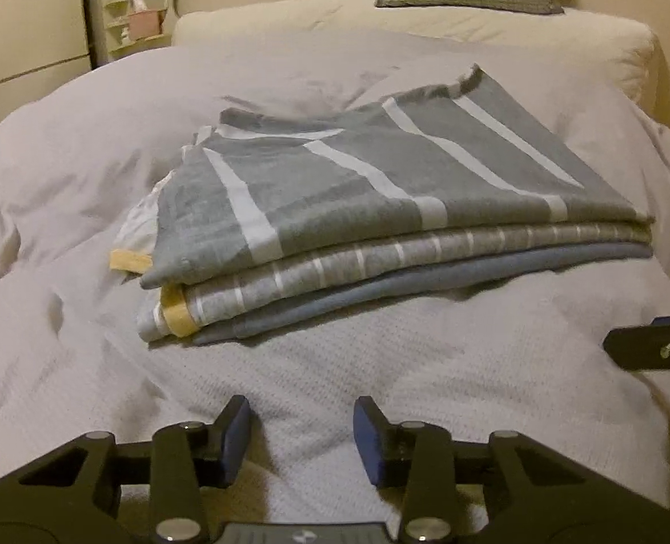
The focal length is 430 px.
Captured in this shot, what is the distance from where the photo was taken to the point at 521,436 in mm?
92

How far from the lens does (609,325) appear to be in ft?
0.567

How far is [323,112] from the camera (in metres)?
0.497

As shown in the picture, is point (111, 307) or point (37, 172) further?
point (37, 172)

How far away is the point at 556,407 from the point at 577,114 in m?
0.371

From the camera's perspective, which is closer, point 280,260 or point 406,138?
point 280,260

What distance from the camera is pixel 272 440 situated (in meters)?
0.134

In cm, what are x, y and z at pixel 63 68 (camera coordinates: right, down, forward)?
(-129.8, -104.2, 160.9)

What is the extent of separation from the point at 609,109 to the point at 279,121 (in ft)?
1.269

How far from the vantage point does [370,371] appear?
15.8 cm

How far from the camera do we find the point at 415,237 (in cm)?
19.7

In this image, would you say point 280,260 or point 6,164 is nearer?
point 280,260

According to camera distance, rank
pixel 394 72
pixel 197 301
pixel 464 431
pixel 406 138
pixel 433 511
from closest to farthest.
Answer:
pixel 433 511 < pixel 464 431 < pixel 197 301 < pixel 406 138 < pixel 394 72

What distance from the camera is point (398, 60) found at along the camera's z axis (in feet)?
2.089

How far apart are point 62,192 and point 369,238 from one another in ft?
1.068

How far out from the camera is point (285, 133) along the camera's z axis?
13.95 inches

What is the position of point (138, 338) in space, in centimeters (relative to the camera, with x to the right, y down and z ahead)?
(-9.3, 3.1, 18.5)

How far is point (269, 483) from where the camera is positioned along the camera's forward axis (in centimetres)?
11.7

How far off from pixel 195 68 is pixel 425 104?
41.7 centimetres

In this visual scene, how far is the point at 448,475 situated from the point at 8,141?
75.2 cm

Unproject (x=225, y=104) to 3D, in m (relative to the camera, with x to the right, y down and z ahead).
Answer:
(-0.124, -0.199, 0.463)

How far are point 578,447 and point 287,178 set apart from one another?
0.215 metres

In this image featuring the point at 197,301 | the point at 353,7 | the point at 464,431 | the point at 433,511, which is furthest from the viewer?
the point at 353,7
